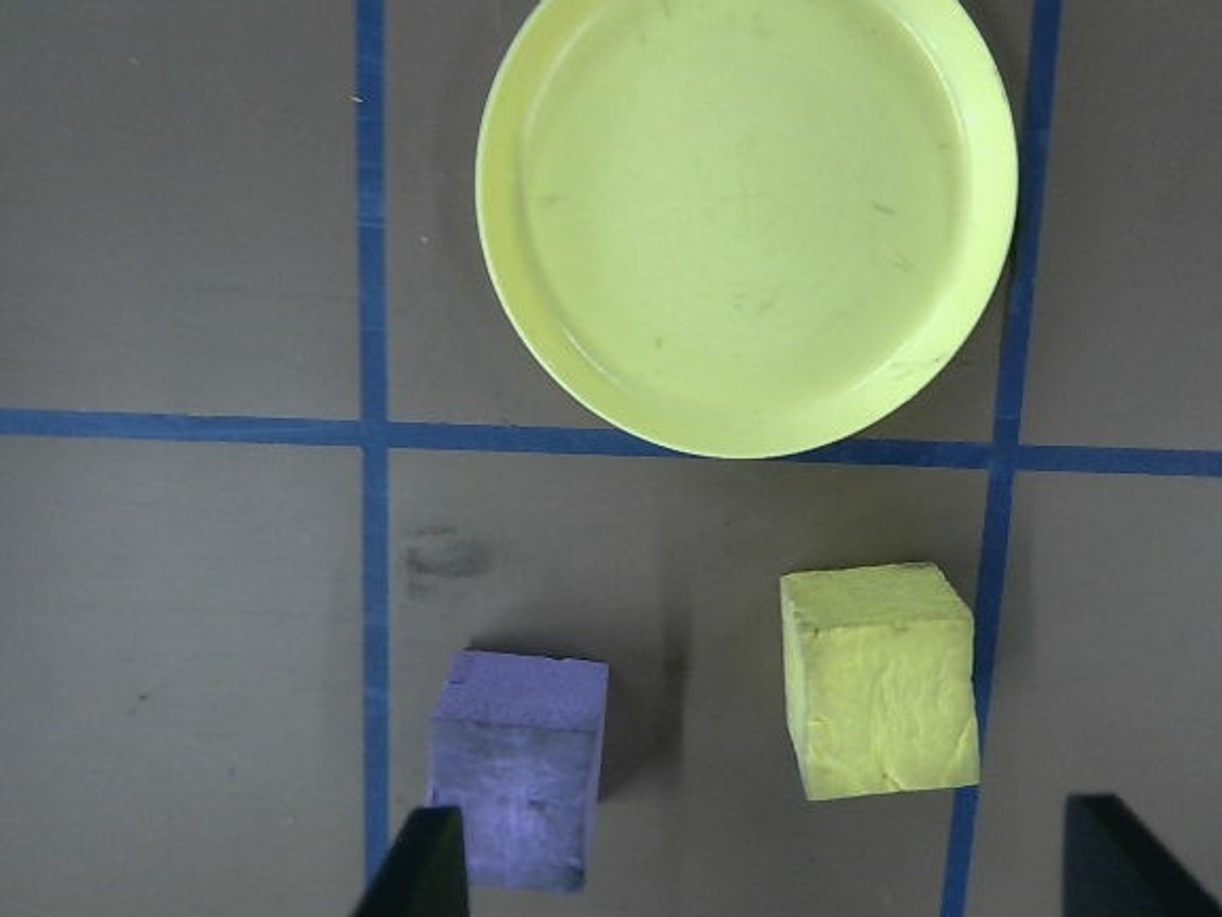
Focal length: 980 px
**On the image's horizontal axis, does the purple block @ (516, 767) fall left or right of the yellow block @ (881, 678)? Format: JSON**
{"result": "left"}

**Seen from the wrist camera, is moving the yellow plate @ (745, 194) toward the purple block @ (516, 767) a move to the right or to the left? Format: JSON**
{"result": "left"}

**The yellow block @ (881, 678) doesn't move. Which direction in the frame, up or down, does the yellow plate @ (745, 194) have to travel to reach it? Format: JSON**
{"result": "down"}

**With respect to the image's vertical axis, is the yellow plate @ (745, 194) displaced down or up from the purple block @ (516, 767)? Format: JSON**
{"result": "up"}

